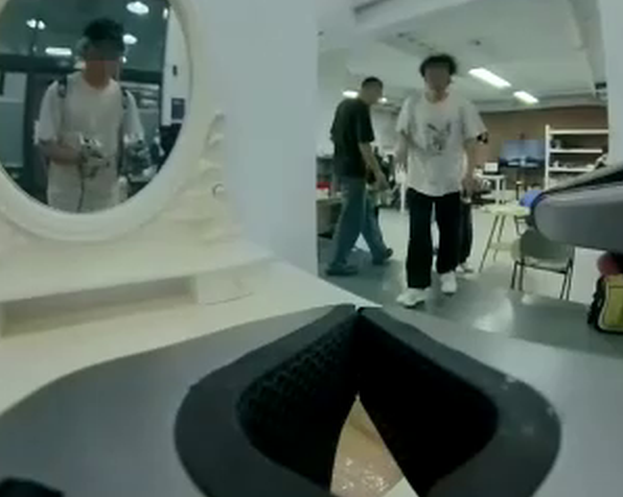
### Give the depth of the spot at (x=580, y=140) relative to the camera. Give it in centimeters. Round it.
363 centimeters.

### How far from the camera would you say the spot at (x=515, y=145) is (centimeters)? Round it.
409 centimeters.

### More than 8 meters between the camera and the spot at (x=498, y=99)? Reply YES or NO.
NO.

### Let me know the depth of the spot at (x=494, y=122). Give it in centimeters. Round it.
441 centimeters.

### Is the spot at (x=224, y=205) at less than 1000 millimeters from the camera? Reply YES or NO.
YES.

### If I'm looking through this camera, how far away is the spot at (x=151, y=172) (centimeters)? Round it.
67 centimeters.

